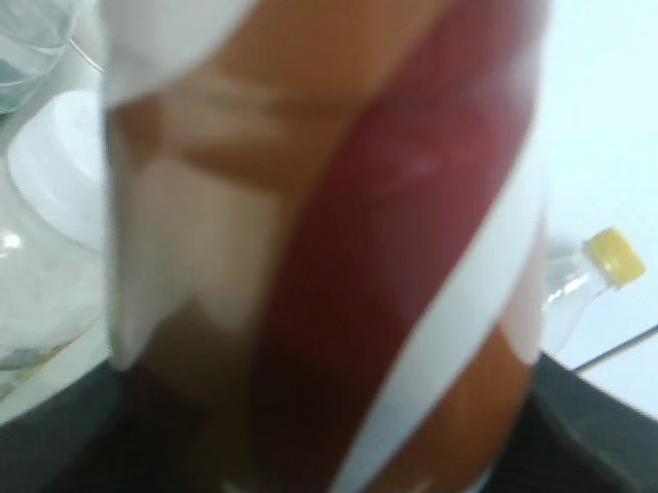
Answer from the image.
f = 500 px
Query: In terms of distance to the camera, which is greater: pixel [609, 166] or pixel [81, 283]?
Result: Pixel [609, 166], by depth.
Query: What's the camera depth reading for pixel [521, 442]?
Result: 6.9 centimetres.
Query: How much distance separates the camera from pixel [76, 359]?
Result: I'd estimate 23.9 centimetres.
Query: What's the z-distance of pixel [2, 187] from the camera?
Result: 11.5 centimetres, roughly.
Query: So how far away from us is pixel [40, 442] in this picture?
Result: I'd estimate 6.6 centimetres.
